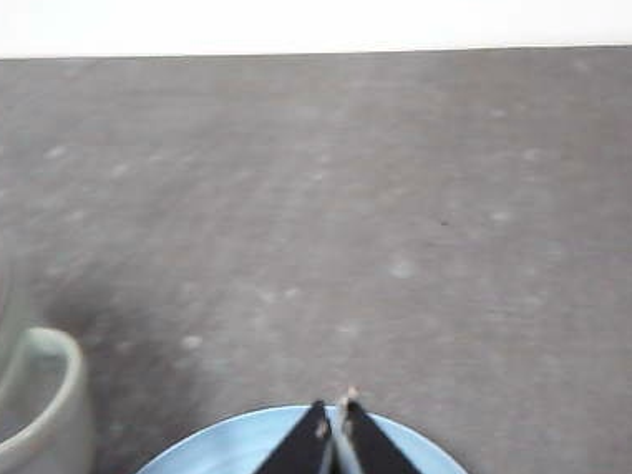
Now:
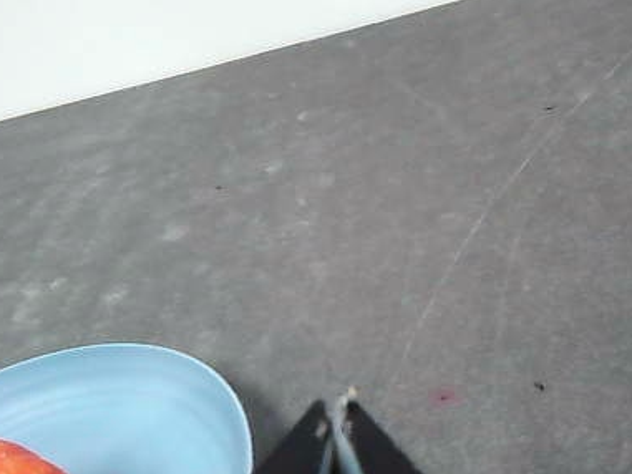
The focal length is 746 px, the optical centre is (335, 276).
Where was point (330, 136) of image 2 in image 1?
[561, 193]
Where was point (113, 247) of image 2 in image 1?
[343, 267]
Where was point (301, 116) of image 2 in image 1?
[529, 155]
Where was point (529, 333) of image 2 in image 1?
out of view
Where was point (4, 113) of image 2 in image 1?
[217, 48]
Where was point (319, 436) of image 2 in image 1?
on the gripper
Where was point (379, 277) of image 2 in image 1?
[613, 397]
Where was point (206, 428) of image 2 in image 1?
out of view
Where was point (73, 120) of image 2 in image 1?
[288, 79]
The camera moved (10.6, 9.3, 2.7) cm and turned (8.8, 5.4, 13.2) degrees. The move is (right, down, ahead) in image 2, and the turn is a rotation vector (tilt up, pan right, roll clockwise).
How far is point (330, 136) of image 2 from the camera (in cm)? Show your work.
Match in image 1: (561, 193)
Lens distortion: small
Without the rotation = (561, 193) rotated by (-8.8, -5.4, -13.2) degrees = (474, 268)
Disparity in x = 474 - 330 = 144 px
Pixels from centre = 474 - 335 = 139 px
Depth = (focal length · move right - pixels from centre · move ahead) / disparity = (746 · 10.6 - 139 · 2.7) / 144 = (7907.6 - 375.3) / 144 = 7532.3 / 144 = 52.3 cm
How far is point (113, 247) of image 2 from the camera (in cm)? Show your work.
Match in image 1: (343, 267)
Lens distortion: small
Without the rotation = (343, 267) rotated by (-8.8, -5.4, -13.2) degrees = (284, 388)
Disparity in x = 284 - 113 = 171 px
Pixels from centre = 284 - 335 = -51 px
Depth = (focal length · move right - pixels from centre · move ahead) / disparity = (746 · 10.6 - (-51) · 2.7) / 171 = (7907.6 - (-137.7)) / 171 = 8045.3 / 171 = 47.0 cm
